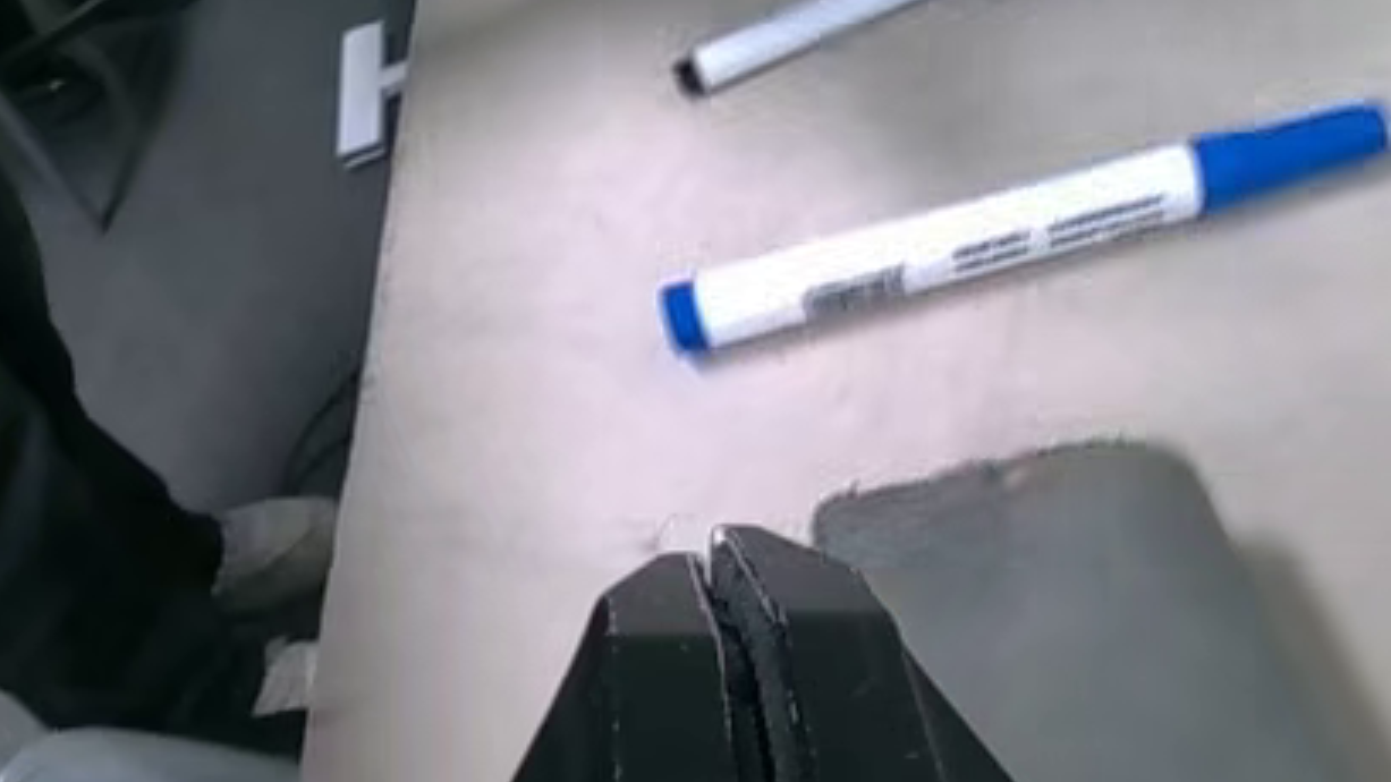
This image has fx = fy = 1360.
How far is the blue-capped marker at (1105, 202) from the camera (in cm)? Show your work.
True size ≈ 12.3 cm
Edges: (665, 322), (1390, 125)
Size in the image = √((1390 − 665)² + (322 − 125)²) = 751 px
Depth = focal length × true size ÷ size in the image = 1360 × 12.3 ÷ 751 = 22.3 cm
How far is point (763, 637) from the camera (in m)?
0.080
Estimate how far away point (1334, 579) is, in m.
0.189
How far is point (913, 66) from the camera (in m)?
0.279
